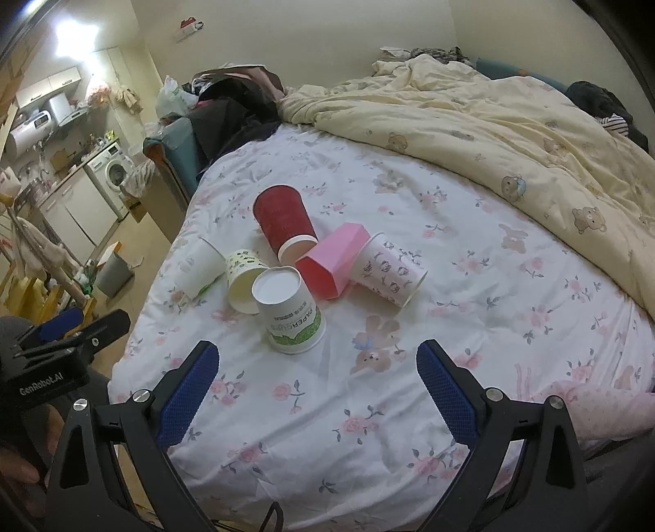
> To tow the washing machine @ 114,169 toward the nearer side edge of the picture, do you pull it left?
Yes
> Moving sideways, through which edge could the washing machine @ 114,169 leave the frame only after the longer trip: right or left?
Right
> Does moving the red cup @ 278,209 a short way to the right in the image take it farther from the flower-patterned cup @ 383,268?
No
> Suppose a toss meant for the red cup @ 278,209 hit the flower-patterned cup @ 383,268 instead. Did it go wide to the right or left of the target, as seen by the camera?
Right
